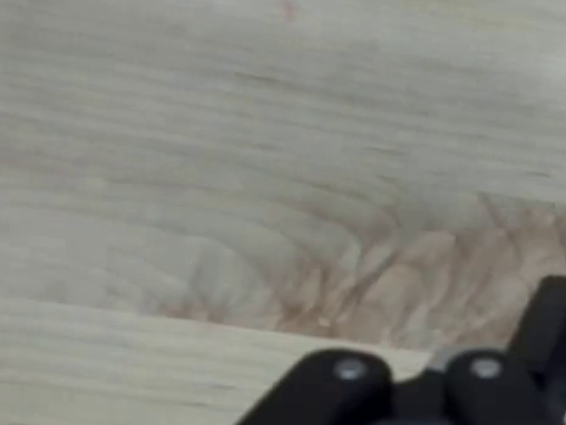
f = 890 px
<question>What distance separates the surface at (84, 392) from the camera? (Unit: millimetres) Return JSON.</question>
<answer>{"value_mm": 230}</answer>
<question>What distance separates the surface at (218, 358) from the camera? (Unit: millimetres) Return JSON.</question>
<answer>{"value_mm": 226}</answer>
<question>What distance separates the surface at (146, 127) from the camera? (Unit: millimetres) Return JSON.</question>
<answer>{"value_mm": 216}</answer>
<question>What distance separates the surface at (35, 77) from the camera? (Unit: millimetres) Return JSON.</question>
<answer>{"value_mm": 215}</answer>
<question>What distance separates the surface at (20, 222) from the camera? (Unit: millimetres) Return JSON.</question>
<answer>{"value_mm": 223}</answer>
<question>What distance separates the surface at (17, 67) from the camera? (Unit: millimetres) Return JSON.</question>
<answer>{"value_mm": 215}</answer>
